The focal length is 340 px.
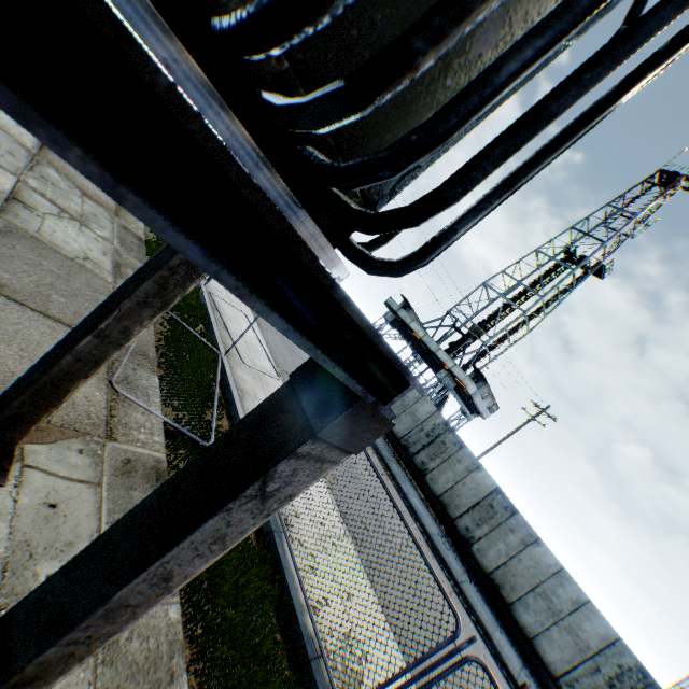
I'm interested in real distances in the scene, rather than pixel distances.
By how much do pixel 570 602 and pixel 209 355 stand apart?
16.4m

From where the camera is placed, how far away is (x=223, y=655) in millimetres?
4094

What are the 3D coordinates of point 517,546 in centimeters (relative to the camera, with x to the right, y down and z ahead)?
(759, 887, 1513)

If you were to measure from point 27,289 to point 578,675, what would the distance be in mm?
19911

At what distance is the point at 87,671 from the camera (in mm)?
2883

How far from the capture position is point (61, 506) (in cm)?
357

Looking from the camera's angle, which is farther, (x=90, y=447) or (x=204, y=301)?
(x=204, y=301)

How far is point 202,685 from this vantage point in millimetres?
3619

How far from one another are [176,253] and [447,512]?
1813 centimetres

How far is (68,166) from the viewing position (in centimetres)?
940

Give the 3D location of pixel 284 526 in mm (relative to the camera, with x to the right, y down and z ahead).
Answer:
(-1064, 3248, 6133)

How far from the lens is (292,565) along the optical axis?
19.4 ft

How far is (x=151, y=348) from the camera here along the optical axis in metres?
6.81

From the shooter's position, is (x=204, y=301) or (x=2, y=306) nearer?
(x=2, y=306)

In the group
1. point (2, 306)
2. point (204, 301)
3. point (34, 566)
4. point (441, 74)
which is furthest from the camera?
point (204, 301)

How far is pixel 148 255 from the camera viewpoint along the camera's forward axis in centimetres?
1010

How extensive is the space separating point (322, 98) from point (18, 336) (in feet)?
18.3

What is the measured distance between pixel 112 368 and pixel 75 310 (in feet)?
4.06

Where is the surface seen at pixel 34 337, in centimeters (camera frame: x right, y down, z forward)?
(-423, -10, 471)

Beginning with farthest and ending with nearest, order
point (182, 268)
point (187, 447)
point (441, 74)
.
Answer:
1. point (187, 447)
2. point (182, 268)
3. point (441, 74)

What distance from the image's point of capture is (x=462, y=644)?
423cm

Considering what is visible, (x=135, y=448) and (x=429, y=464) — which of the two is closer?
(x=135, y=448)

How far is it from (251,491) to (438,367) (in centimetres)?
3251
